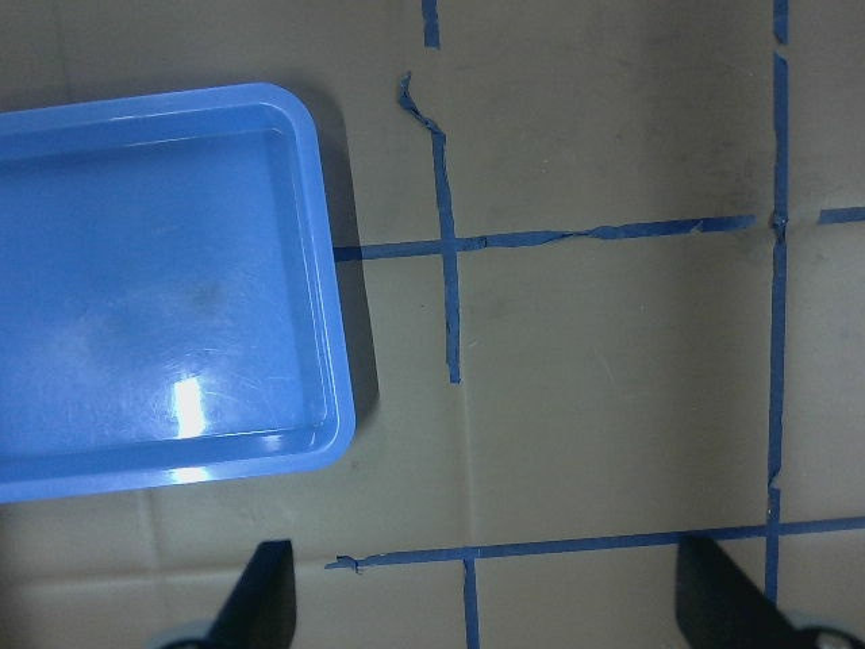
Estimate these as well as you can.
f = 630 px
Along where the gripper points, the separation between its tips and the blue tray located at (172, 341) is 30.7cm.
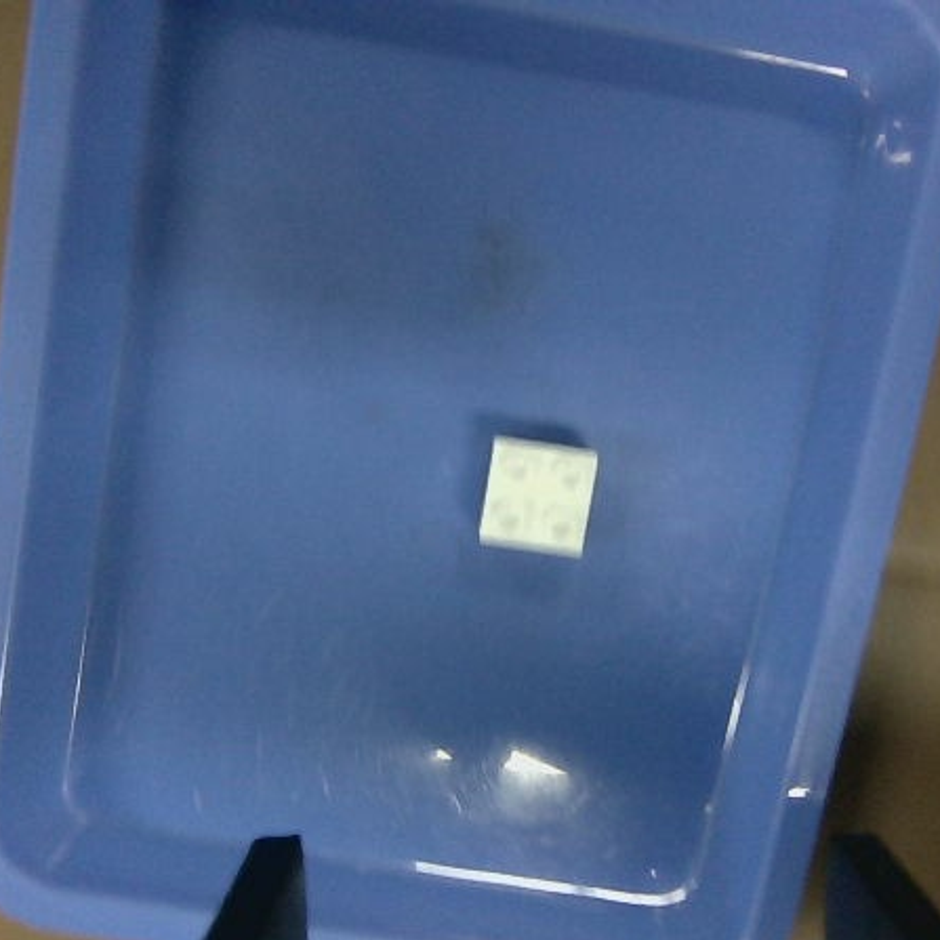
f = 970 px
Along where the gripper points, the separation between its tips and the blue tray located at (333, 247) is 16.3cm.
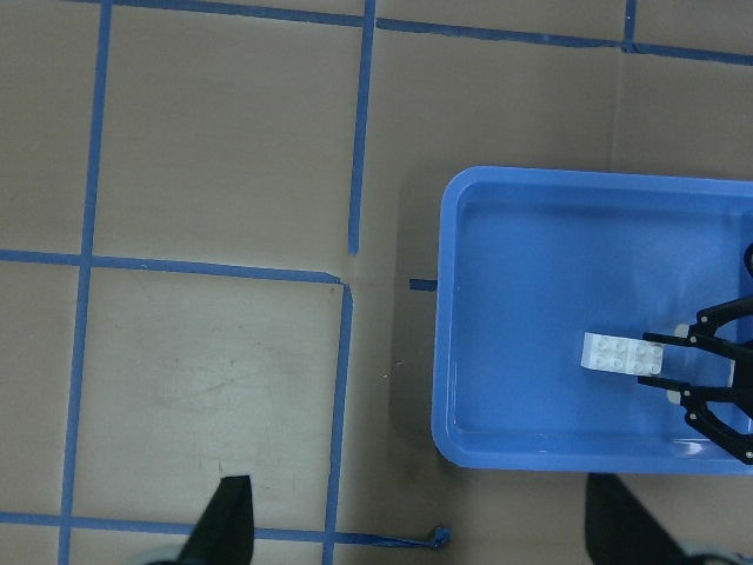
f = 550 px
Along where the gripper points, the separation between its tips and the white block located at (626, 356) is 33.8cm.
